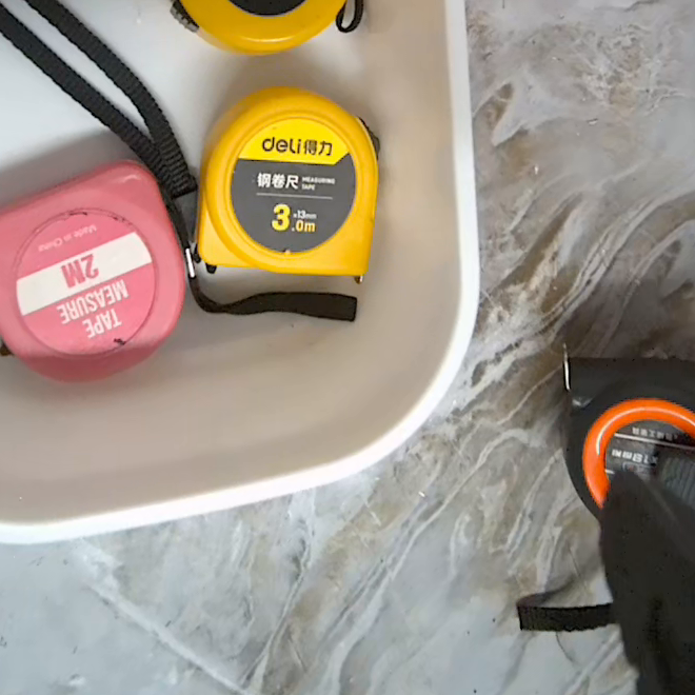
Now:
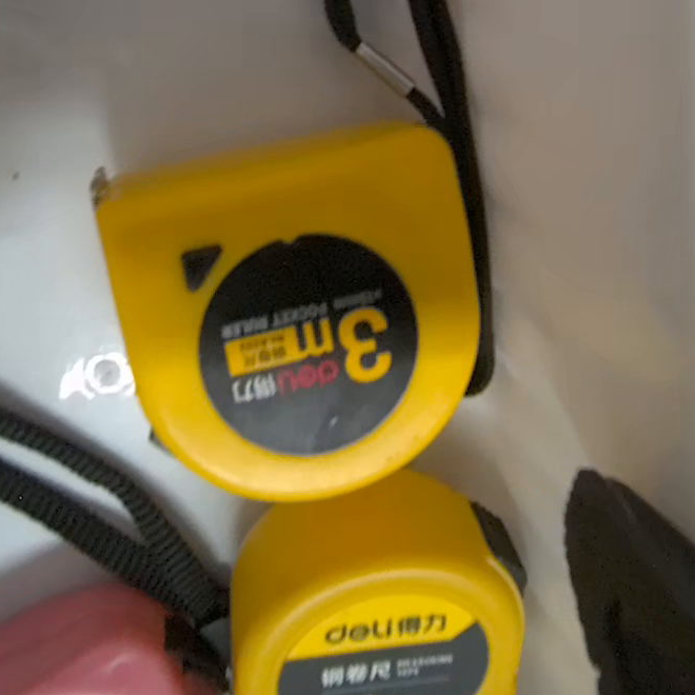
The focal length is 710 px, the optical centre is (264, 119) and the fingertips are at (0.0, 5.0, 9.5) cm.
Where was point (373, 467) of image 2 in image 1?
[294, 33]
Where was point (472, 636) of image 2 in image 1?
[346, 165]
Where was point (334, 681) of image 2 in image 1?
[264, 184]
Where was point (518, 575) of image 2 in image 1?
[375, 143]
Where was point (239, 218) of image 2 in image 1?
out of view
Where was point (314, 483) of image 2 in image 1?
[261, 38]
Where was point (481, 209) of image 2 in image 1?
out of view
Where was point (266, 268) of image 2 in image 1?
out of view
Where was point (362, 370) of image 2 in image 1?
out of view
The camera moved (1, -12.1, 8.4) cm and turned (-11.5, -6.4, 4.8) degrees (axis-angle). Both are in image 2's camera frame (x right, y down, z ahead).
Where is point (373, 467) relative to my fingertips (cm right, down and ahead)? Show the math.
In image 1: (294, 33)
Lens distortion: small
With the camera's turn undone = (294, 33) rotated by (11.5, 6.4, -4.8) degrees = (364, -125)
Disparity in y = -125 − 467 = -592 px
Pixels from centre = -125 − 119 = -244 px
Depth = (focal length × move down − pixels from centre × move ahead) ÷ disparity = (710 × (-12.1) − (-244) × 8.4) ÷ (-592) = (-8591 − (-2049.6)) ÷ (-592) = -6541.4 ÷ (-592) = 11.0 cm
Right of the camera ≈ 1.7 cm
Down from the camera ≈ 5.0 cm
Offset = (right, down, depth) − fingertips = (1.7, 5.0, 11.0) − (0.0, 5.0, 9.5) = (1.7, 0.0, 1.5) cm
Would closing now pinch that exact spot? maybe
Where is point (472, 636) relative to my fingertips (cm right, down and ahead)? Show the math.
In image 1: (346, 165)
Lens distortion: small
With the camera's turn undone = (346, 165) rotated by (11.5, 6.4, -4.8) degrees = (427, 11)
Disparity in y = 11 − 636 = -625 px
Pixels from centre = 11 − 119 = -108 px
Depth = (focal length × move down − pixels from centre × move ahead) ÷ disparity = (710 × (-12.1) − (-108) × 8.4) ÷ (-625) = (-8591 − (-907.2)) ÷ (-625) = -7683.8 ÷ (-625) = 12.3 cm
Right of the camera ≈ 3.6 cm
Down from the camera ≈ 8.4 cm
Offset = (right, down, depth) − fingertips = (3.6, 8.4, 12.3) − (0.0, 5.0, 9.5) = (3.6, 3.4, 2.8) cm
Would closing now pinch that exact spot? no
